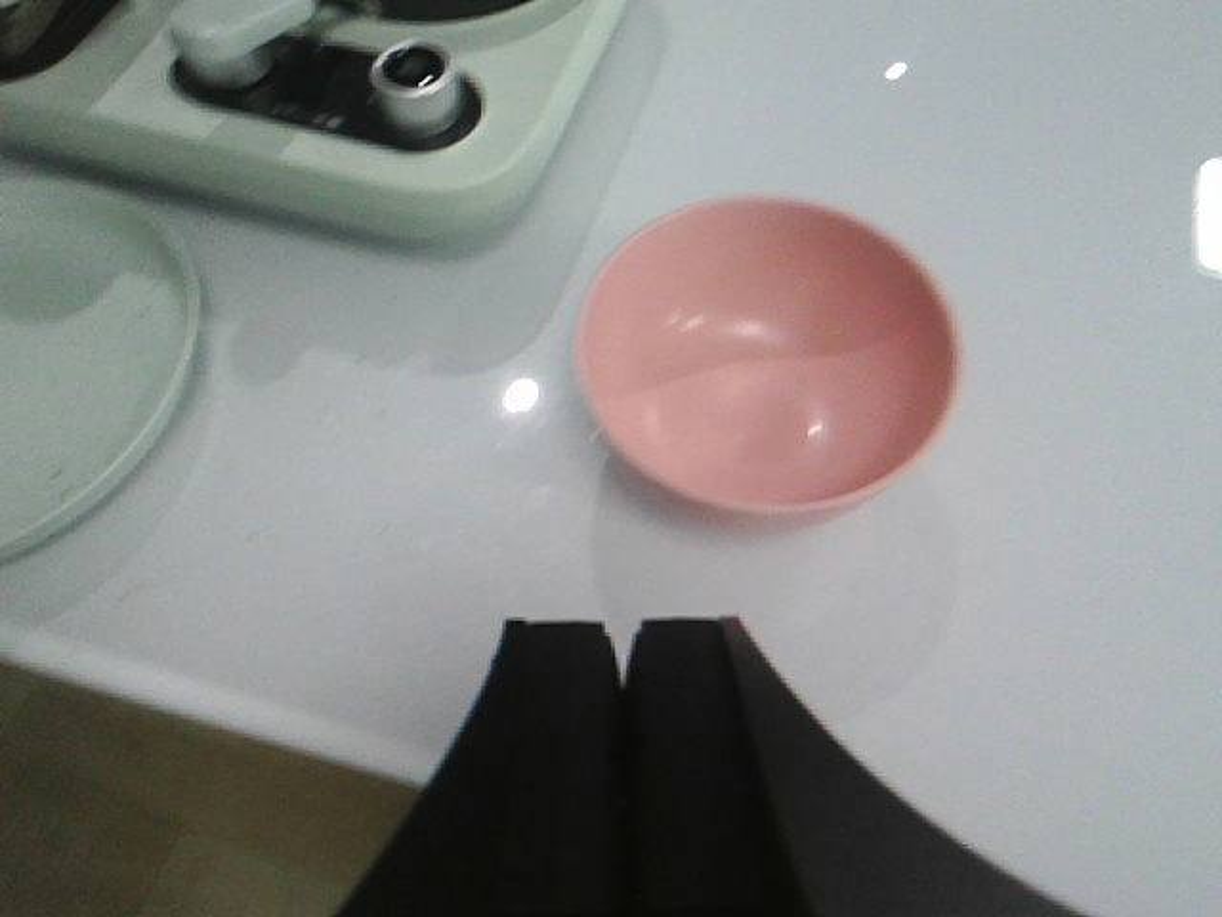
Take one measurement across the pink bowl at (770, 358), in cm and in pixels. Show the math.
Real span ≈ 13.1 cm
Edge pixels: (577, 356), (955, 356)
Apparent span = 955 - 577 = 378 px
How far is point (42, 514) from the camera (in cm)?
35.1
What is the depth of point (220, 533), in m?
0.353
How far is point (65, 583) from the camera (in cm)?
34.3
